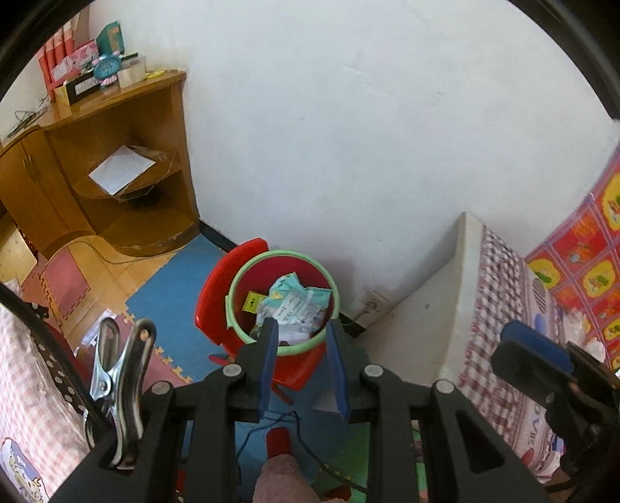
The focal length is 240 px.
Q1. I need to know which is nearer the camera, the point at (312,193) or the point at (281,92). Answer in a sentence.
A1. For the point at (312,193) versus the point at (281,92), closer to the camera is the point at (281,92).

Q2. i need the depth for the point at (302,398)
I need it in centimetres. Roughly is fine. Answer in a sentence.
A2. The depth at the point at (302,398) is 84 cm.

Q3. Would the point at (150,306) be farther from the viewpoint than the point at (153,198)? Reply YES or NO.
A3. NO

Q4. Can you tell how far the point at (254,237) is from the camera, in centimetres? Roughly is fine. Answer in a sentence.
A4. The point at (254,237) lies at roughly 90 cm from the camera.

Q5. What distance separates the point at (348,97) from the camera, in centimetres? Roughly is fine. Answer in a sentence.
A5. From the lens, the point at (348,97) is about 36 cm away.

